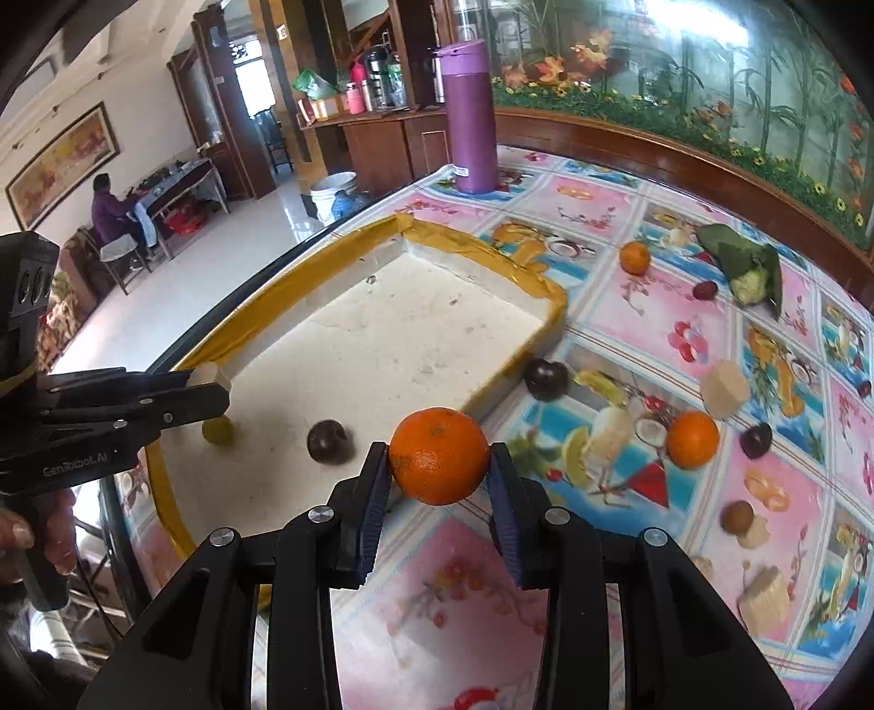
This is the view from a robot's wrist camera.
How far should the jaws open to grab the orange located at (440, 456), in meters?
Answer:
I'd say 0.033 meters.
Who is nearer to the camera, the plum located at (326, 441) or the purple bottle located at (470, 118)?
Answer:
The plum, by the look of it.
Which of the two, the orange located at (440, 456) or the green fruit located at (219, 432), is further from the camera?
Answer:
The green fruit is deeper.
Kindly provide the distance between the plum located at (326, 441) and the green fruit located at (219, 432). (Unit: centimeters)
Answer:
I get 9.8 centimeters.
